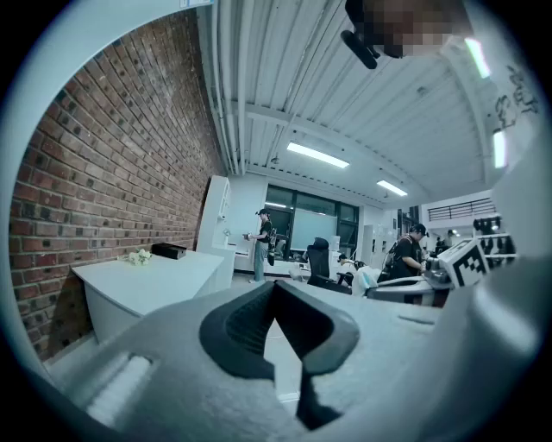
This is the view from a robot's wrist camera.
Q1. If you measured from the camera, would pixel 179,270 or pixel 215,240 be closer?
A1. Pixel 179,270

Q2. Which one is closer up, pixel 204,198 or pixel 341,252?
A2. Pixel 204,198

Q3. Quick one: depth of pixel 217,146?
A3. 6.8 ft

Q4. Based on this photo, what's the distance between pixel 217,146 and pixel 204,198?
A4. 3.2 ft

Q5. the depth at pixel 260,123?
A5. 6.7 ft

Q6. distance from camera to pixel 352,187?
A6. 12.2 ft

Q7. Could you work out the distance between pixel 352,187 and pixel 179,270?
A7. 14.8 ft

